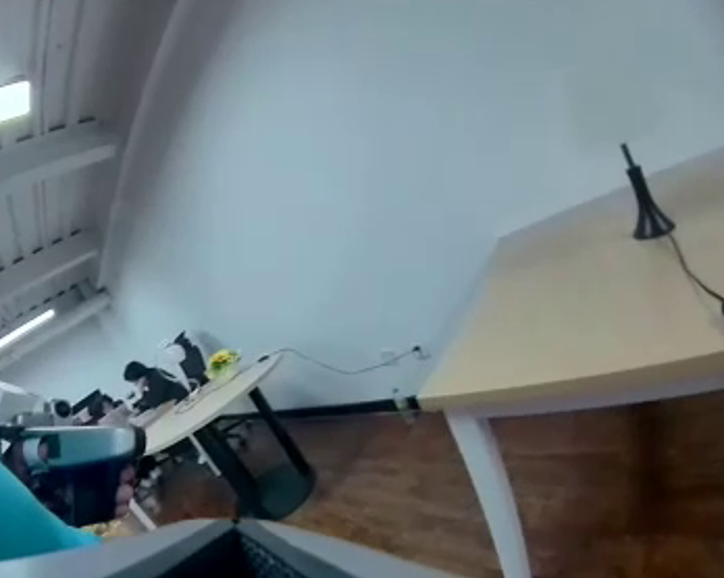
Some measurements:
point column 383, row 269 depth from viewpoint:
1.76 m
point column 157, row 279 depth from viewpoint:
2.85 m
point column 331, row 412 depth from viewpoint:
2.26 m
